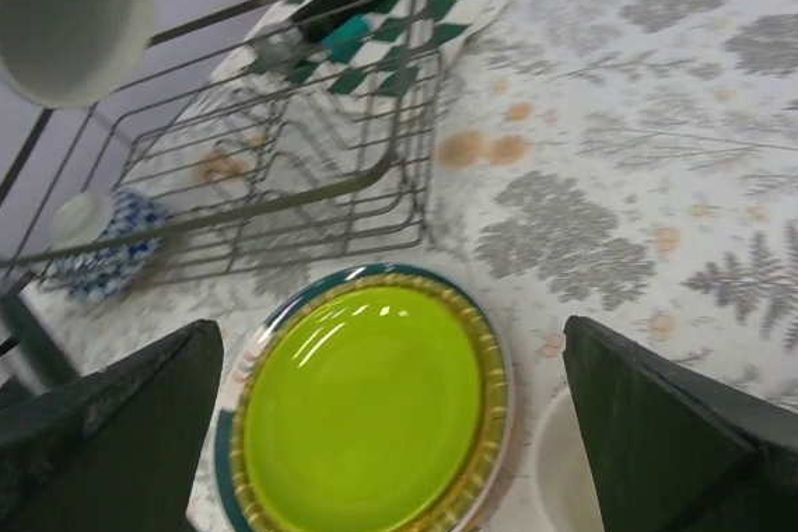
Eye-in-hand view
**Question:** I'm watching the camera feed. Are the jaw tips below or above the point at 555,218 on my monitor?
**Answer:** below

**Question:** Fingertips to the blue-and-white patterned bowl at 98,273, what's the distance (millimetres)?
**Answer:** 449 millimetres

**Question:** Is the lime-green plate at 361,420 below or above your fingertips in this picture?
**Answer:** below

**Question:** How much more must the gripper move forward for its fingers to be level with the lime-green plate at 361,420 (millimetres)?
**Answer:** 73 millimetres

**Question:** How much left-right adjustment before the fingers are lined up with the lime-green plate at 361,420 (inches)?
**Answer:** 0.7 inches to the left

